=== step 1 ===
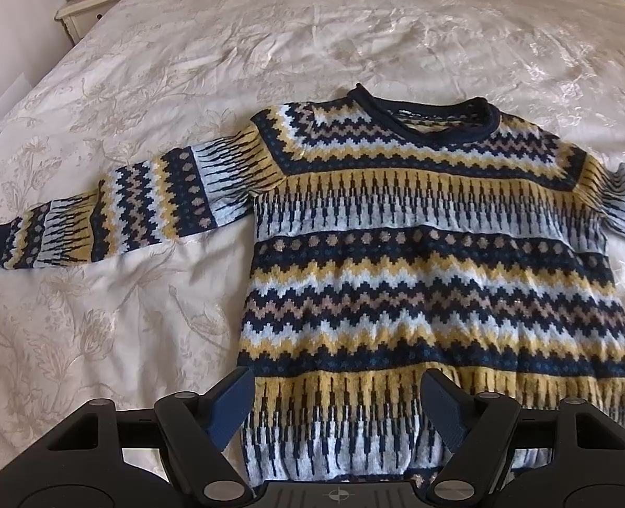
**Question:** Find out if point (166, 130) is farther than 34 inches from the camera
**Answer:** no

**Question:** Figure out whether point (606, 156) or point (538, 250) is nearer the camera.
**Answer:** point (538, 250)

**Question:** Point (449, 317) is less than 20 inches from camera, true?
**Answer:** yes

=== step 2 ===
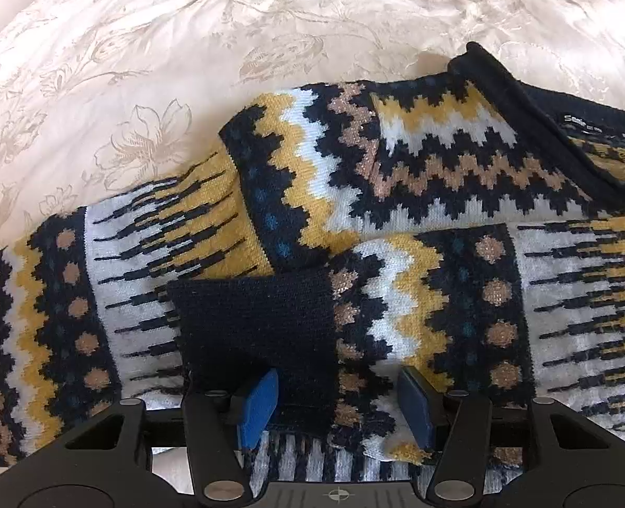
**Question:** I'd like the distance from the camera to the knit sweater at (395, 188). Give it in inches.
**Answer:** 6.1

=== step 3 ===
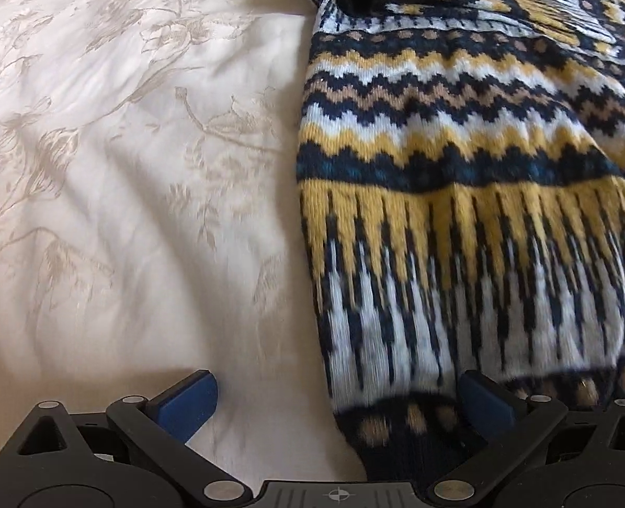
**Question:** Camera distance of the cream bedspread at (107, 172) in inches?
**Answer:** 7.5

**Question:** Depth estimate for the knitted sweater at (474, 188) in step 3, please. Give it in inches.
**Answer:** 6.1

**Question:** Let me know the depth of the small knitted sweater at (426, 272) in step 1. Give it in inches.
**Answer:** 12.8

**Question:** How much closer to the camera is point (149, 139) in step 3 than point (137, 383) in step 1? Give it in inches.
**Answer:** 3.9

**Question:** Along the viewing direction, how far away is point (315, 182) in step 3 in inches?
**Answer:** 6.3

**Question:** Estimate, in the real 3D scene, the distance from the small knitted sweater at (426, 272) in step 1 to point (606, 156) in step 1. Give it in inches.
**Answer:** 13.0

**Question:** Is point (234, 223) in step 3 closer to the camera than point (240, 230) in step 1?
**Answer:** yes

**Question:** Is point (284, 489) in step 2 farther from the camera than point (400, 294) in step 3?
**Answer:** no

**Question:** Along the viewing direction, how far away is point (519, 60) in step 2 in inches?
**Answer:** 7.7

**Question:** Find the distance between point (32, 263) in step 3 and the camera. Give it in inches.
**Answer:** 6.6

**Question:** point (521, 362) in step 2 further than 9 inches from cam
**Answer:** no

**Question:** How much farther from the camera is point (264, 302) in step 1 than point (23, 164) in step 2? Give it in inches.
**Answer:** 4.1

